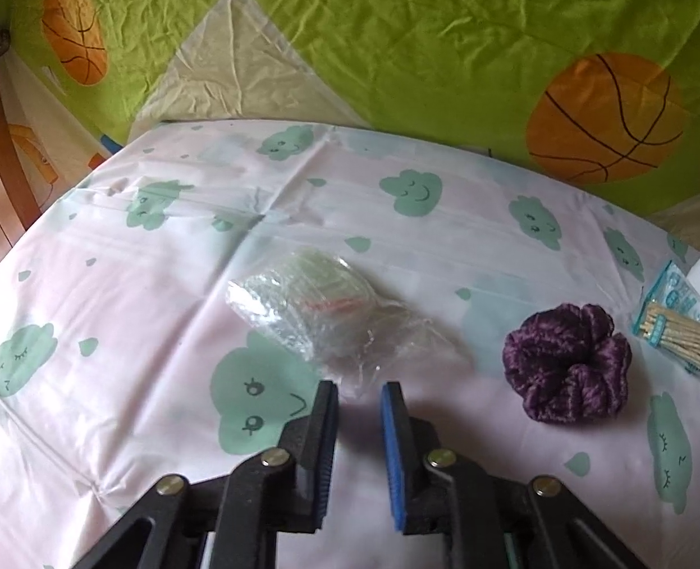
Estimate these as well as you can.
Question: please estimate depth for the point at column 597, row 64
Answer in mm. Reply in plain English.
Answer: Measured from the camera, the point at column 597, row 64 is 163 millimeters away.

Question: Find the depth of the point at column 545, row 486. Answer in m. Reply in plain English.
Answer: The distance between the lens and the point at column 545, row 486 is 0.061 meters.

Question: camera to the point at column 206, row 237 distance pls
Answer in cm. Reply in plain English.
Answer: Along the camera's viewing axis, the point at column 206, row 237 is 18.6 centimeters out.

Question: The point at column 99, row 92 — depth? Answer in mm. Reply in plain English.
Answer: The depth of the point at column 99, row 92 is 290 millimeters.

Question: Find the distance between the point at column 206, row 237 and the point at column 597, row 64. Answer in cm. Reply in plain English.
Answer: distance from the point at column 206, row 237 to the point at column 597, row 64 is roughly 29.7 centimeters

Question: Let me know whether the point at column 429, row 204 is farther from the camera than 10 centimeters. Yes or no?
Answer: Yes.

